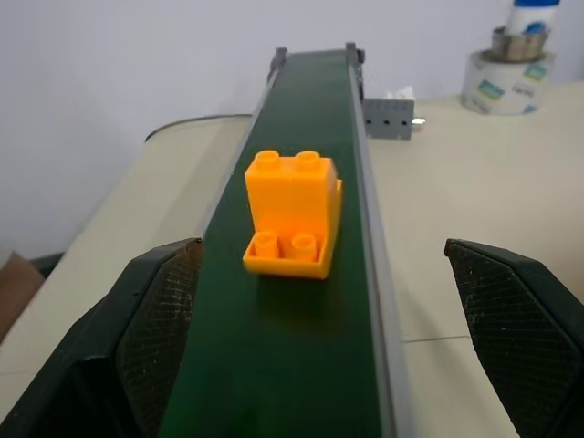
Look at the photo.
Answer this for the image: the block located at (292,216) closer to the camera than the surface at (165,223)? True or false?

True

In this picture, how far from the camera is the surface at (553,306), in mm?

64 millimeters

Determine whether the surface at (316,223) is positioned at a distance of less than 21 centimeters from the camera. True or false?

True

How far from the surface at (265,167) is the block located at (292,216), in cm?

2.1 centimeters

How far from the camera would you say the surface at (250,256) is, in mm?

134 millimeters

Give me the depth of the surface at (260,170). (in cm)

13.4 centimeters

